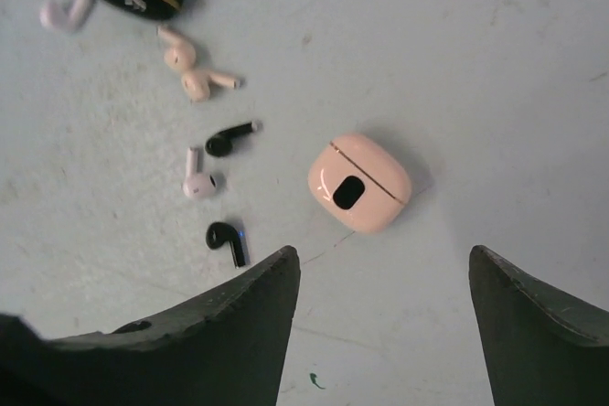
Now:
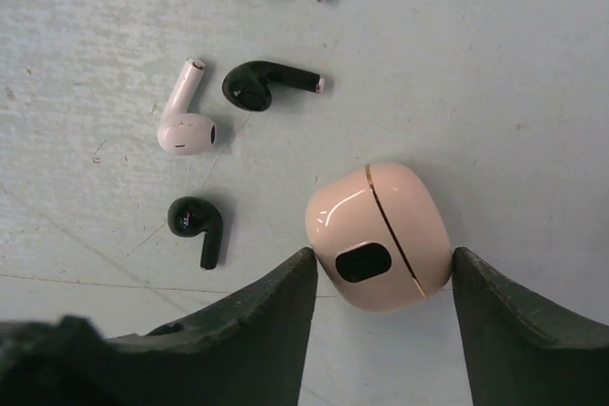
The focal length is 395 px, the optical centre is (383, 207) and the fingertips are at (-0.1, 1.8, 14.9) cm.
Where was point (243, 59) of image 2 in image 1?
[214, 136]
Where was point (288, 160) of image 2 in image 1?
[258, 177]
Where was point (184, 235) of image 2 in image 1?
[216, 247]
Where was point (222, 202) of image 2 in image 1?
[233, 220]
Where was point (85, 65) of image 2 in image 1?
[145, 181]
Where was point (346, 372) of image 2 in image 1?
[361, 310]
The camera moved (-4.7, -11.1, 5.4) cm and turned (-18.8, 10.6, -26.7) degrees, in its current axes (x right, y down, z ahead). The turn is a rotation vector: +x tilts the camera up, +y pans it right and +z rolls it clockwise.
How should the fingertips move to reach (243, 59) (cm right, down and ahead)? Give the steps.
Match in image 1: (214, 136)
Lens distortion: small
Corrected for the turn = (214, 136) rotated by (18.8, -10.6, 26.7) degrees = (184, -137)
Parallax in y = -137 − 59 = -196 px
Pixels from centre = -137 − 207 = -344 px
Depth = (focal length × move down − pixels from centre × move ahead) / parallax = (395 × (-11.1) − (-344) × 5.4) / (-196) = (-4384.5 − (-1857.6)) / (-196) = -2526.9 / (-196) = 12.9 cm
Right of the camera = (x − centre x) × depth / focal length = (243 − 383) × 12.9 / 395 = -4.6 cm
Down from the camera = (y − centre y) × depth / focal length = (59 − 207) × 12.9 / 395 = -4.8 cm
From the fingertips = (right, down, depth) − fingertips = (-4.6, -4.8, 12.9) − (-0.1, 1.8, 14.9) = (-4.5, -6.6, -2.0) cm
Between the fingers? no
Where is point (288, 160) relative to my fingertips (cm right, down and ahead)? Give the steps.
Match in image 1: (258, 177)
Lens distortion: small
Corrected for the turn = (258, 177) rotated by (18.8, -10.6, 26.7) degrees = (221, -51)
Parallax in y = -51 − 160 = -211 px
Pixels from centre = -51 − 207 = -258 px
Depth = (focal length × move down − pixels from centre × move ahead) / parallax = (395 × (-11.1) − (-258) × 5.4) / (-211) = (-4384.5 − (-1393.2)) / (-211) = -2991.3 / (-211) = 14.2 cm
Right of the camera = (x − centre x) × depth / focal length = (288 − 383) × 14.2 / 395 = -3.4 cm
Down from the camera = (y − centre y) × depth / focal length = (160 − 207) × 14.2 / 395 = -1.7 cm
From the fingertips = (right, down, depth) − fingertips = (-3.4, -1.7, 14.2) − (-0.1, 1.8, 14.9) = (-3.3, -3.5, -0.7) cm
Between the fingers? no
